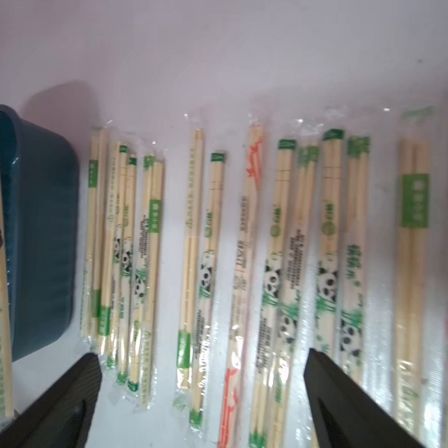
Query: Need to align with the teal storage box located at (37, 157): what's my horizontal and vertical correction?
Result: 16.4 cm to the left, 3.4 cm up.
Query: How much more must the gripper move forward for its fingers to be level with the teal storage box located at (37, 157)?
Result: 17.5 cm.
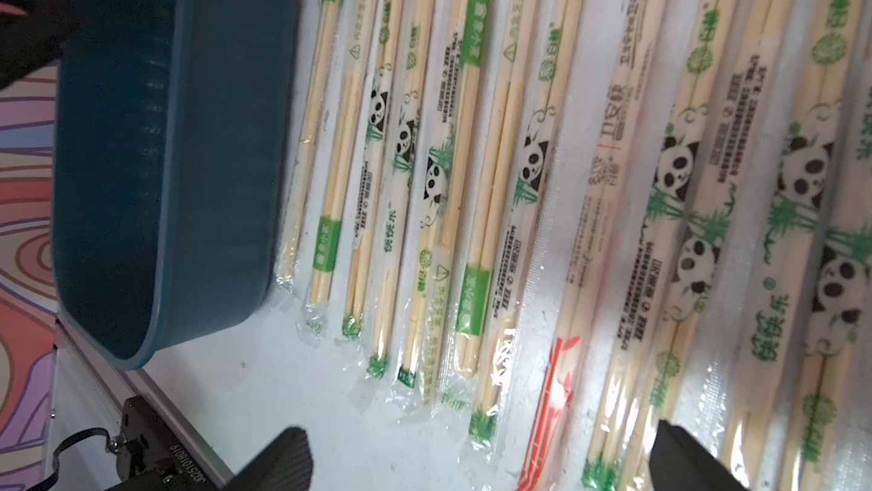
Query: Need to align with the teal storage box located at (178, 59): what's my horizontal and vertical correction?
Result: 14.6 cm to the left, 6.3 cm up.
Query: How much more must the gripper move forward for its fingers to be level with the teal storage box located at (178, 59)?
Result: 13.7 cm.
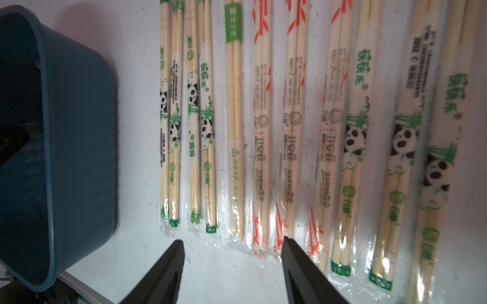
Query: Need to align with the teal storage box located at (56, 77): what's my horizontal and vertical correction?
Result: 14.7 cm to the left, 7.6 cm up.
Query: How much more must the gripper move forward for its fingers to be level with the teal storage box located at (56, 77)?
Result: 8.4 cm.
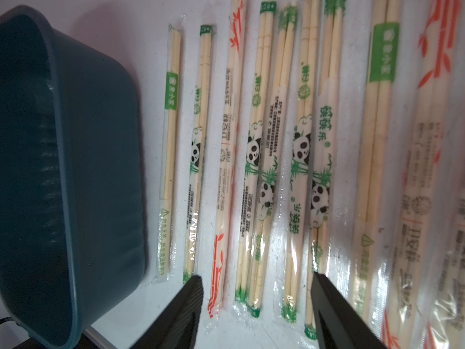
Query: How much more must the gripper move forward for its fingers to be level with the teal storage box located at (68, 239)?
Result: 3.8 cm.
